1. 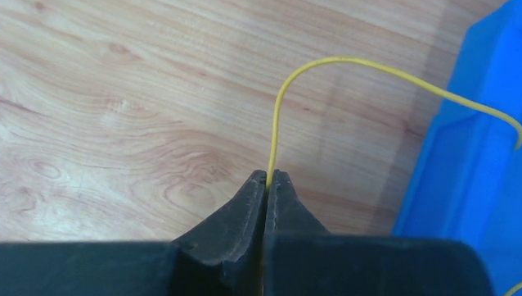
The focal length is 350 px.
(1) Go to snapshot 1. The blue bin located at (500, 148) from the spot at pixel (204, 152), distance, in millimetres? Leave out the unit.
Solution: 120
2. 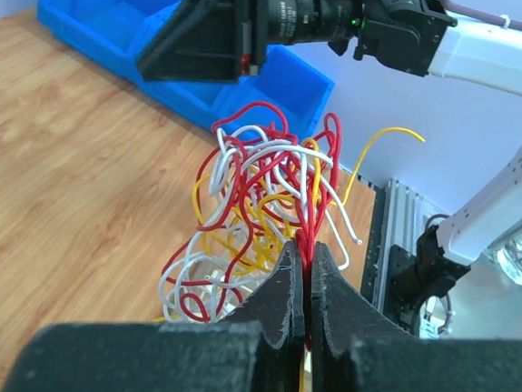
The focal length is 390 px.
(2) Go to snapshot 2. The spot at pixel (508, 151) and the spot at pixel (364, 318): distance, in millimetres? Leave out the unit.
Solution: 871
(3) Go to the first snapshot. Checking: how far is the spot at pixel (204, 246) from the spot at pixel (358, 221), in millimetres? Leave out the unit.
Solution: 108
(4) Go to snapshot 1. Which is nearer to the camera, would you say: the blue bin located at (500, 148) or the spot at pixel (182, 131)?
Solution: blue bin located at (500, 148)
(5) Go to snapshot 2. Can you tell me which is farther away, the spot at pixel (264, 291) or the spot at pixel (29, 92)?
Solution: spot at pixel (29, 92)
